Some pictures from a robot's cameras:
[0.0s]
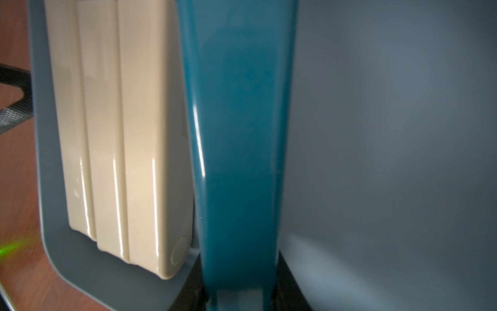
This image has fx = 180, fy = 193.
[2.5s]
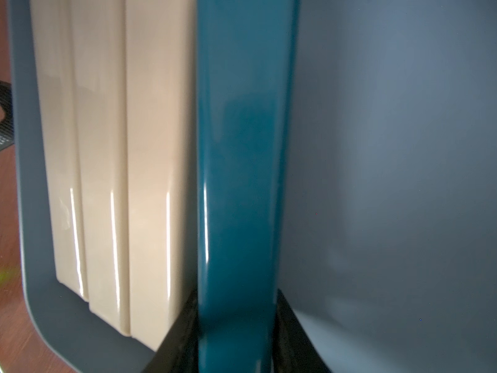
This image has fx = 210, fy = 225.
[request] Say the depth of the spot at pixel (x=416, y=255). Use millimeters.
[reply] 82 millimeters.
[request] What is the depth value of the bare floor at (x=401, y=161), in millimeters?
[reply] 79 millimeters.
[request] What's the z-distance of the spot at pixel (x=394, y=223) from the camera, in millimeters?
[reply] 83 millimeters.
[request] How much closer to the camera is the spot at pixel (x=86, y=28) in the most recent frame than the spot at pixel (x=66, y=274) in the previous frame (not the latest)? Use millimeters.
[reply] 38 millimeters.
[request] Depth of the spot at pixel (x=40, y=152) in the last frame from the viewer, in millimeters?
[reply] 105 millimeters.
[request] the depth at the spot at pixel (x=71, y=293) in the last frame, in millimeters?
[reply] 122 millimeters.
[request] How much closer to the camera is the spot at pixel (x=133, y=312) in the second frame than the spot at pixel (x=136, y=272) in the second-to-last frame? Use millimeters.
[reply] 31 millimeters.
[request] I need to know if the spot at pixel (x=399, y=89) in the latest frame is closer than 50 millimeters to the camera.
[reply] No.
